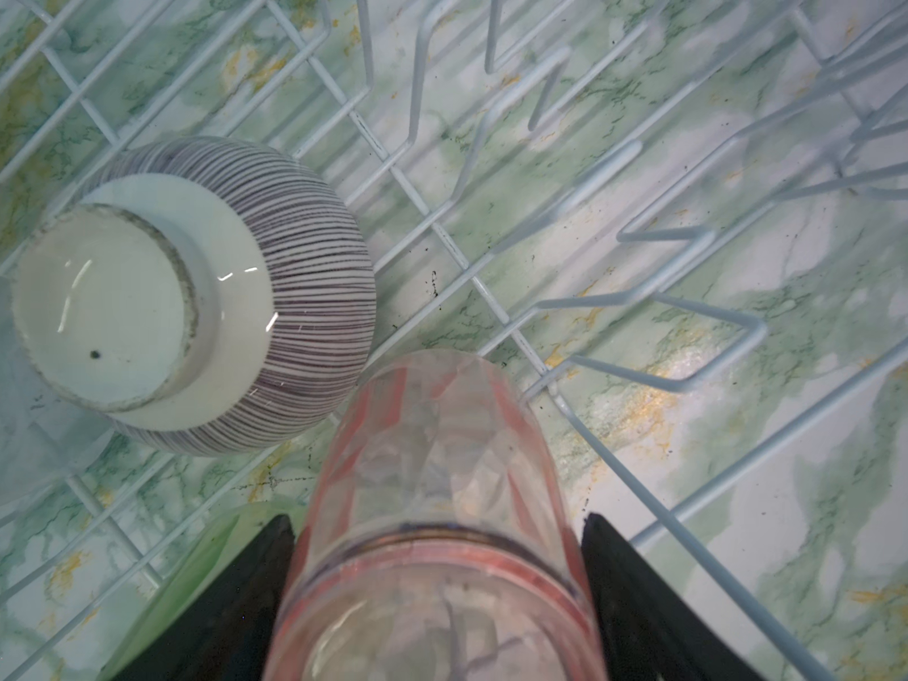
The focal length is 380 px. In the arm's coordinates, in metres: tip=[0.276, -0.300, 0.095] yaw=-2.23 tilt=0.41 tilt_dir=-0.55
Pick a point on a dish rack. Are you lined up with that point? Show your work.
Dish rack: at (886, 43)
Where the gripper would land: (440, 420)
Gap right in the picture ≈ 0.186 m
Gap up in the picture ≈ 0.153 m
Picture right, in the arm's axes = (cos(yaw), sin(yaw)) = (cos(-2.23), sin(-2.23)) = (-0.612, -0.790)
Picture up, in the arm's axes = (-sin(yaw), cos(yaw)) = (0.790, -0.612)
Move = gap right × picture right + gap up × picture up = 0.186 × (-0.612, -0.790) + 0.153 × (0.790, -0.612) = (0.007, -0.241) m
Goal = tip + move = (0.276, -0.300) + (0.007, -0.241) = (0.283, -0.541) m
Length of the move = √(0.007² + (-0.241)²) = 0.241 m
Lined up (within 0.02 m)? 0.241 ≥ 0.02, so no
